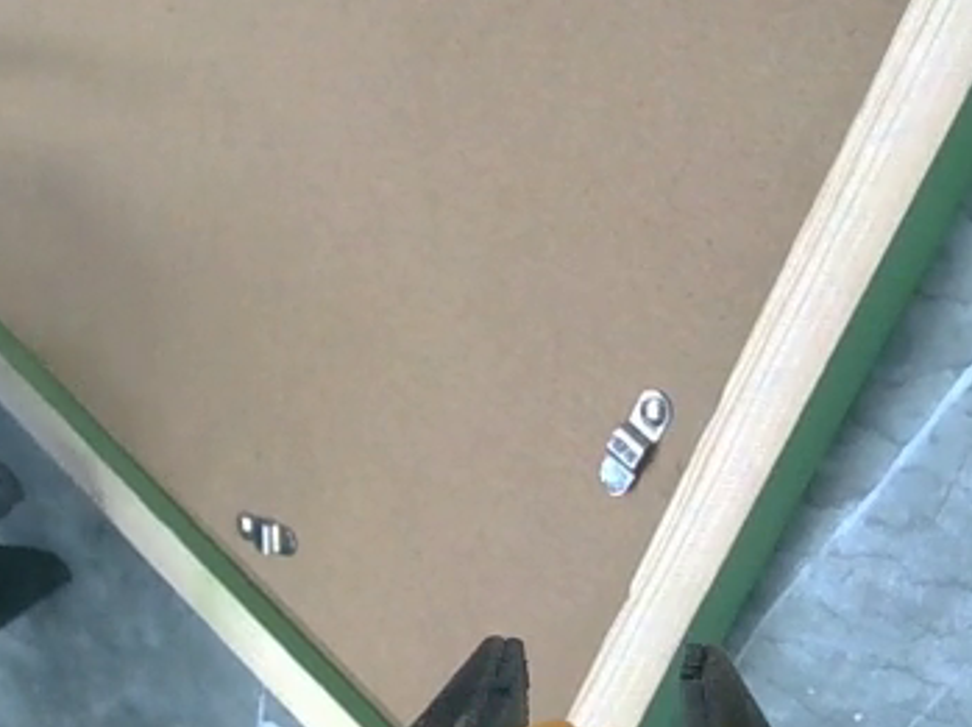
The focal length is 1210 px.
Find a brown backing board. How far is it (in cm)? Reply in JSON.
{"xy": [366, 129], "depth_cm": 26.1}
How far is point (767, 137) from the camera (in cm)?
20.6
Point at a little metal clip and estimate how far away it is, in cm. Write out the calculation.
Location: (644, 424)
Edge pixels: (605, 487), (664, 392)
Apparent span = √((664 - 605)² + (487 - 392)²) = 112 px
Real span ≈ 2.3 cm
Depth = focal length · real span / apparent span = 1210 · 2.3 / 112 = 24.8 cm
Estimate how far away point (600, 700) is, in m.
0.119
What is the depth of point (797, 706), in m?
0.238
